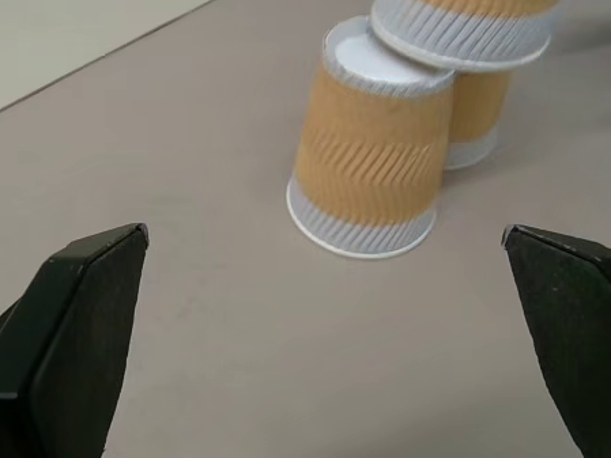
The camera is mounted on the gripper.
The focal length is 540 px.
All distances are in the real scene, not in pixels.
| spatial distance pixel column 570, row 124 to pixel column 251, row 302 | 9 in |
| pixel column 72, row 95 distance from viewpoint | 13 in |
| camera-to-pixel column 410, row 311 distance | 9 in |
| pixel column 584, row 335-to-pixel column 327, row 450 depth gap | 4 in |
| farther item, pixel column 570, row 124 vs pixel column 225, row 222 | pixel column 570, row 124 |
